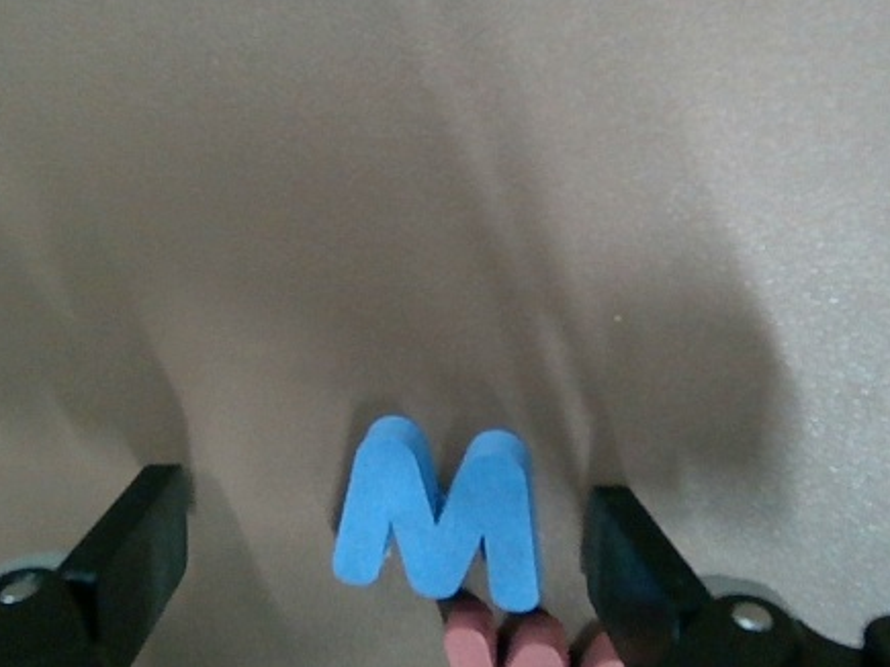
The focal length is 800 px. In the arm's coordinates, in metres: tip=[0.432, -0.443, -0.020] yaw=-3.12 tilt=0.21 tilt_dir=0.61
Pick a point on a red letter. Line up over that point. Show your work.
Red letter: at (526, 659)
Where the gripper would land: (390, 519)
Gap right in the picture ≈ 0.030 m
Gap up in the picture ≈ -0.015 m
Picture right, in the arm's axes = (cos(yaw), sin(yaw)) = (cos(-3.12), sin(-3.12)) = (-1.000, -0.022)
Picture up, in the arm's axes = (-sin(yaw), cos(yaw)) = (0.022, -1.000)
Move = gap right × picture right + gap up × picture up = 0.030 × (-1.000, -0.022) + (-0.015) × (0.022, -1.000) = (-0.030, 0.014) m
New position = tip + move = (0.432, -0.443) + (-0.030, 0.014) = (0.402, -0.429) m
Length of the move = √((-0.030)² + 0.014²) = 0.033 m
Lined up already (within 0.02 m)? 0.033 ≥ 0.02, so no
